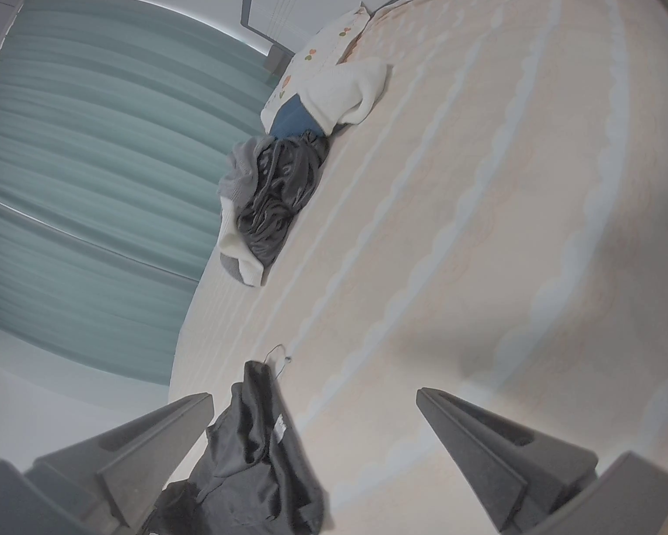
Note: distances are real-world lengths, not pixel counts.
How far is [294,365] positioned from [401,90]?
1.202ft

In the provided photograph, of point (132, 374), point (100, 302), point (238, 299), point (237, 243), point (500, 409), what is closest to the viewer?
point (500, 409)

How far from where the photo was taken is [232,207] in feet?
1.056

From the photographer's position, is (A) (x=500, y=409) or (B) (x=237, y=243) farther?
(B) (x=237, y=243)

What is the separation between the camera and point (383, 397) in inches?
5.38

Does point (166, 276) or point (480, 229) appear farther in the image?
point (166, 276)

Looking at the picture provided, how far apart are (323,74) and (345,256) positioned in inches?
11.09

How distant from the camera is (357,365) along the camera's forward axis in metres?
0.165

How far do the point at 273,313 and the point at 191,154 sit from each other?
4.925ft

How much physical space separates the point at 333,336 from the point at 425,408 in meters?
0.124

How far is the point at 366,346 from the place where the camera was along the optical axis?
0.548ft

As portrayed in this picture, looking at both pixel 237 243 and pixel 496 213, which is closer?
pixel 496 213

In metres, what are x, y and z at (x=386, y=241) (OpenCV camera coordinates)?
(0.045, -0.022, 0.191)

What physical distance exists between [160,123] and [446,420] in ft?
5.853

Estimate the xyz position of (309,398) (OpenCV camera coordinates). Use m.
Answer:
(-0.020, 0.121, 0.189)

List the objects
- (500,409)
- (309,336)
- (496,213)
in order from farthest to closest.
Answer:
(309,336) > (496,213) > (500,409)

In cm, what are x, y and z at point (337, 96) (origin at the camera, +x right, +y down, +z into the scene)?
(1.1, -24.6, 28.5)

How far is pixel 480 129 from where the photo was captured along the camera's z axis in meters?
0.147

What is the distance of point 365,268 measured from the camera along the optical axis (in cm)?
19.9

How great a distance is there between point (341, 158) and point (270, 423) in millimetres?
358

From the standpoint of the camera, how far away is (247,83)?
1162mm

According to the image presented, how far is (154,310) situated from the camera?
1619 millimetres

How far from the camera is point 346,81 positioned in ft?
0.894
